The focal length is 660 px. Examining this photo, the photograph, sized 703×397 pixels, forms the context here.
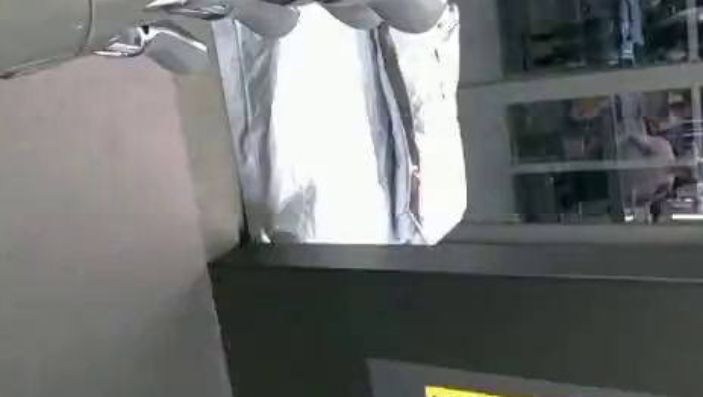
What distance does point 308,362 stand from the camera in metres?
0.329

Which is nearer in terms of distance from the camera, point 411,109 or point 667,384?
point 667,384

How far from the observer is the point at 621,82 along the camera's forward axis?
2.416 meters

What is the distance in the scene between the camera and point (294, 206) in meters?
0.372

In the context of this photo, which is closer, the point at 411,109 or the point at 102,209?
the point at 102,209

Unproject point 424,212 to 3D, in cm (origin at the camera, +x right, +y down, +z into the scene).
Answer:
(5.1, 1.0, 48.5)

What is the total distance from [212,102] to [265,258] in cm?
9.3

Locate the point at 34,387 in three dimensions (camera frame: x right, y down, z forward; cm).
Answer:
(-12.4, 7.4, 24.5)

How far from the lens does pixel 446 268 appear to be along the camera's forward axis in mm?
288

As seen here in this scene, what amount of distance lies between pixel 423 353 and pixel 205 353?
0.377 feet

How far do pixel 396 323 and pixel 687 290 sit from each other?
11.4cm

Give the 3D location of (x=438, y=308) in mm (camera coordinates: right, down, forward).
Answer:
(36, 47, 292)

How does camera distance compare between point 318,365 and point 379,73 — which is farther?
point 379,73

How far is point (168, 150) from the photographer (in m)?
0.322

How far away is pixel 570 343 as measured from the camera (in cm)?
27.1

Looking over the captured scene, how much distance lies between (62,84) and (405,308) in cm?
17.8

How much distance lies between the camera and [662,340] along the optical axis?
0.256 metres

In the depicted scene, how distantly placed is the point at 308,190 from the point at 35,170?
0.529 feet

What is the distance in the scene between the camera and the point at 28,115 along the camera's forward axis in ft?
0.812

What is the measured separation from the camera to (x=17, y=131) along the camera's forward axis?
0.798 ft

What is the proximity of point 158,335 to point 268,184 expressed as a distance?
10.8 cm
